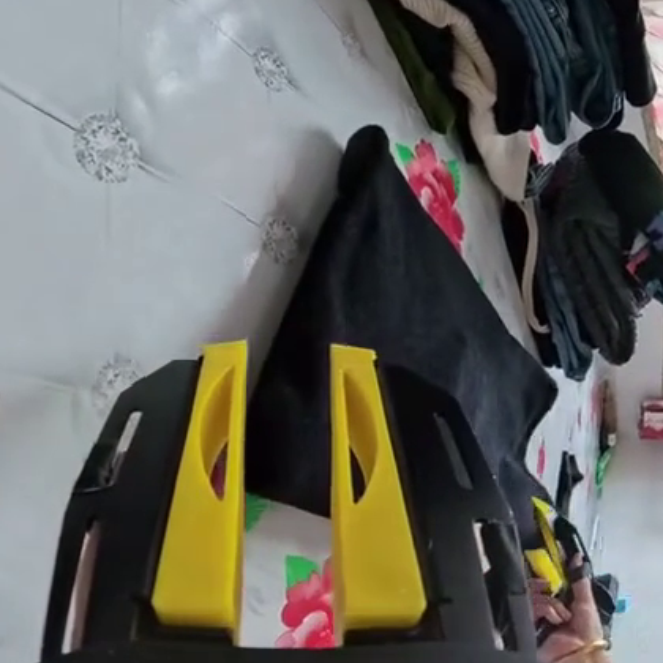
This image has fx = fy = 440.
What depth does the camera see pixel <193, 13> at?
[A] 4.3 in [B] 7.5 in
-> B
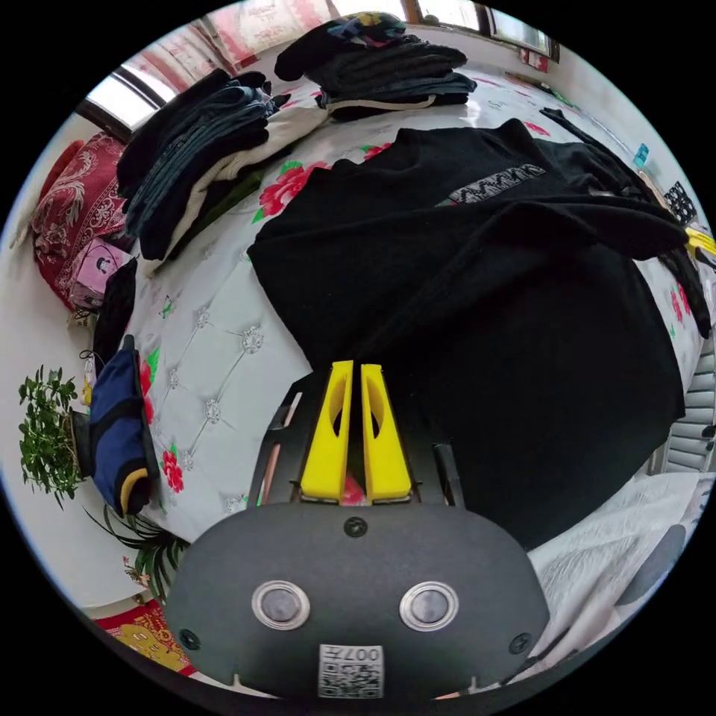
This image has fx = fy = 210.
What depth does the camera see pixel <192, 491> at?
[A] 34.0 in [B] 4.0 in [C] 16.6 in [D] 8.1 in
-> D
